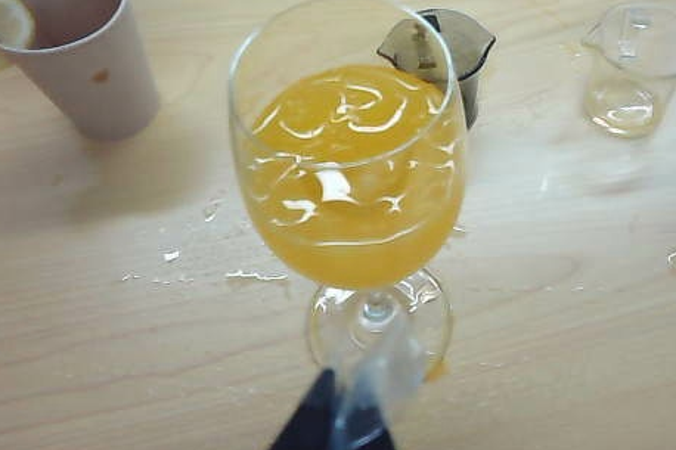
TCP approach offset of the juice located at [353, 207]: 0.101m
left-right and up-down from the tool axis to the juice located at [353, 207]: left: 0.008m, then down: 0.040m
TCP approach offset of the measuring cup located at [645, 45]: 0.369m
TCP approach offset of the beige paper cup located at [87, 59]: 0.265m
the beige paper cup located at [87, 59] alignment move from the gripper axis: left: 0.163m, then down: 0.062m
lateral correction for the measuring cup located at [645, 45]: right
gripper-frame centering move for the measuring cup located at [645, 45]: right: 0.170m, then down: 0.094m
